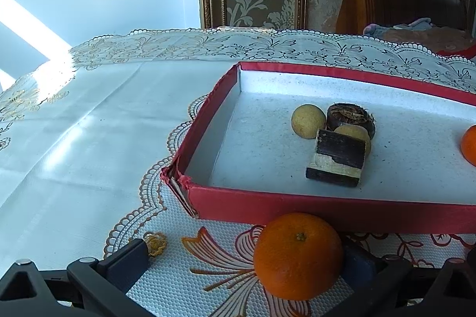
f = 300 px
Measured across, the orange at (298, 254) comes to 4.0 cm.
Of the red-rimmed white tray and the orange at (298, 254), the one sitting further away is the red-rimmed white tray.
